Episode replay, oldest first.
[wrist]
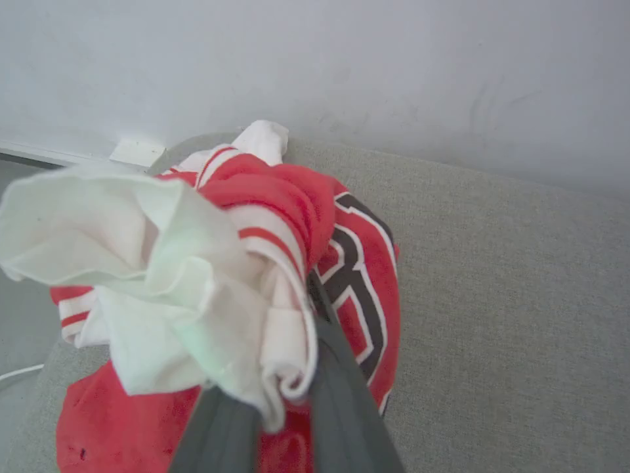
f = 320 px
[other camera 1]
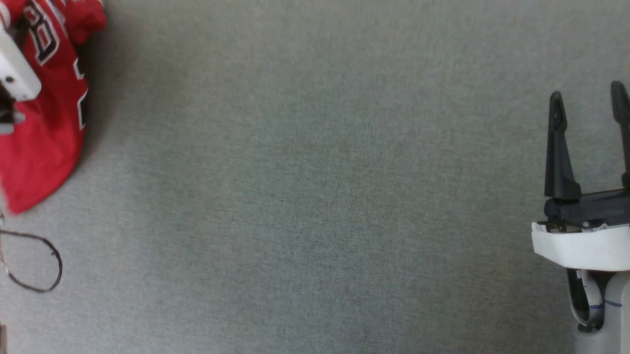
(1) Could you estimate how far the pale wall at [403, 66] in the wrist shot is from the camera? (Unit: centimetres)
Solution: 31 centimeters
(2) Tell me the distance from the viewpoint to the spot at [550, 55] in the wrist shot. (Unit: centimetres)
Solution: 27 centimeters
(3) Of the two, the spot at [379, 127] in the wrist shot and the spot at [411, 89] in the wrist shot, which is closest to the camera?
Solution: the spot at [411, 89] in the wrist shot
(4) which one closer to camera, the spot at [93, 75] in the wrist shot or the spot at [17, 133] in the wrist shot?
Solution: the spot at [93, 75] in the wrist shot
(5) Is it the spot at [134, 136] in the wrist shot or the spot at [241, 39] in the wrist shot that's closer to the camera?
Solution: the spot at [241, 39] in the wrist shot
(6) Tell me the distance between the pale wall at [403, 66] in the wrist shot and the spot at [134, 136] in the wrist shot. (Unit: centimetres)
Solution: 48 centimeters
